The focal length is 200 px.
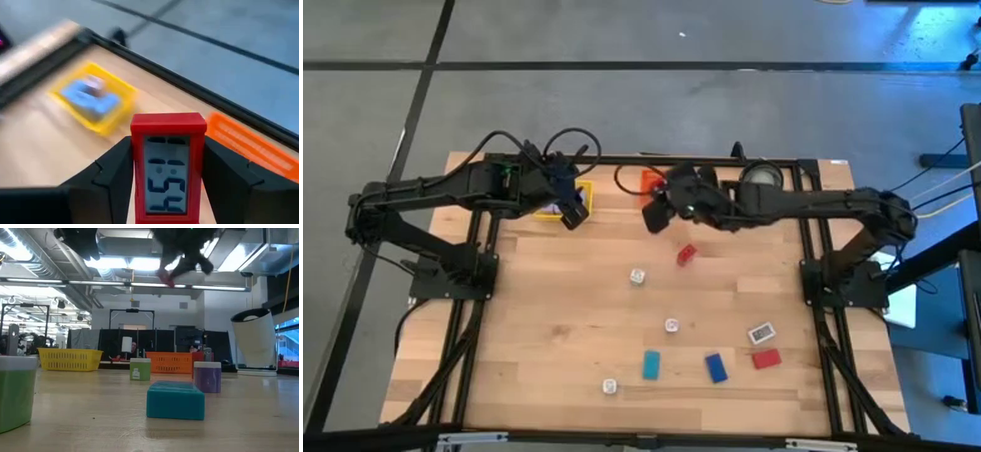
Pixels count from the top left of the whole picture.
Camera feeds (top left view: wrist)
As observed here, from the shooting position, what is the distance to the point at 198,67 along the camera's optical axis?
168.3 centimetres

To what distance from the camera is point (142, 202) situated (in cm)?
9.9

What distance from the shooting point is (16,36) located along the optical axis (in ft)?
7.36

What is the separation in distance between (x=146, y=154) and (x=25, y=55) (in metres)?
0.63

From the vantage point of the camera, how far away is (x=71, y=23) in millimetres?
644

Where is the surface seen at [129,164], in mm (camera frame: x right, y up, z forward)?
(-8, -22, 85)

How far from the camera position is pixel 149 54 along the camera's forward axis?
6.026 feet

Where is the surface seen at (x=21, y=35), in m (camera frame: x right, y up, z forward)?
(-1.451, 0.872, 2.260)

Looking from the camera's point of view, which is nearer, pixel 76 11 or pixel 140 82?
pixel 140 82

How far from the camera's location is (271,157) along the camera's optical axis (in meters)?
0.30

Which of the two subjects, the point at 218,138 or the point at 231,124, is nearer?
the point at 231,124

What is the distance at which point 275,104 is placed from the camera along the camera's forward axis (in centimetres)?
140.8

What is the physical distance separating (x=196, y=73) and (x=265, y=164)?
1.40m

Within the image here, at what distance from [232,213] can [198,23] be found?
2230 mm

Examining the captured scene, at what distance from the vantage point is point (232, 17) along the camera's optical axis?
2046mm

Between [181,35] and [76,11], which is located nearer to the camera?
[181,35]

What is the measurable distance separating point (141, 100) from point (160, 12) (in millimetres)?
2108
